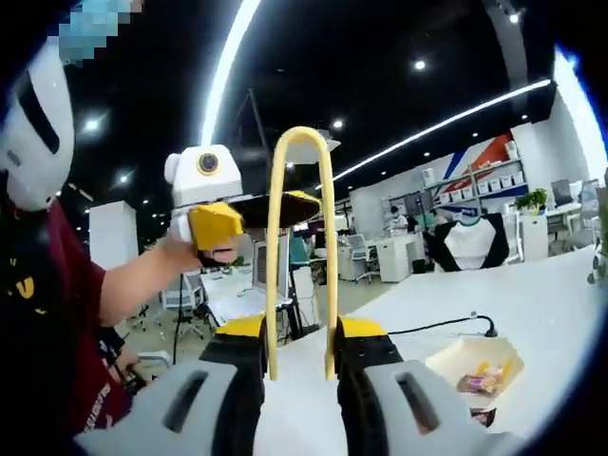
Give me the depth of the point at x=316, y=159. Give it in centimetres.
355.7
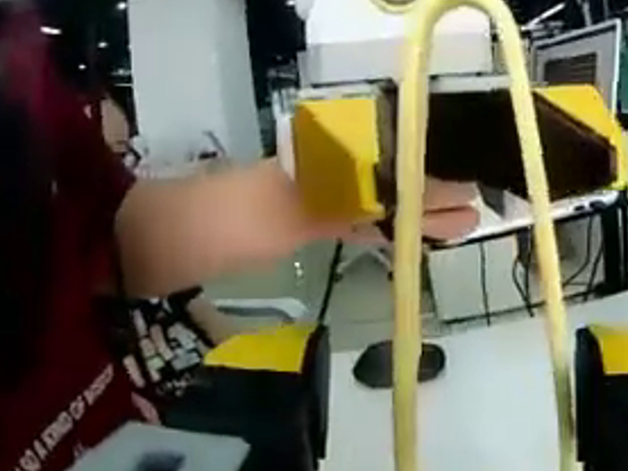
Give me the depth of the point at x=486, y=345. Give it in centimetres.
52.6
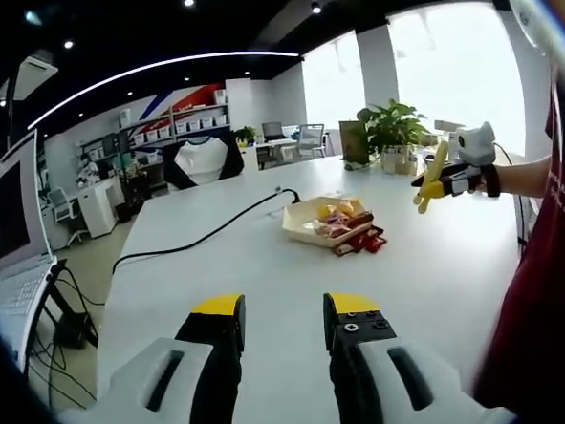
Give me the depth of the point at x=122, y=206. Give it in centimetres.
262.6
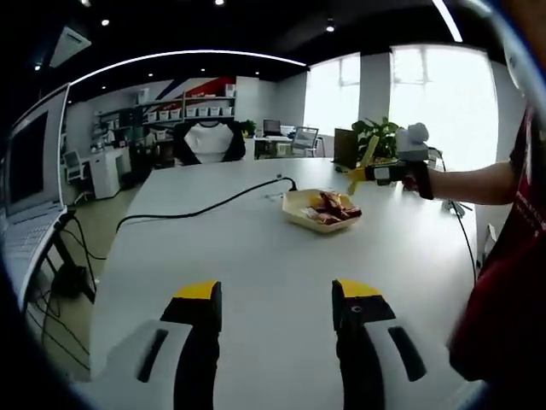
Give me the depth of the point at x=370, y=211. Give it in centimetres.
51.3
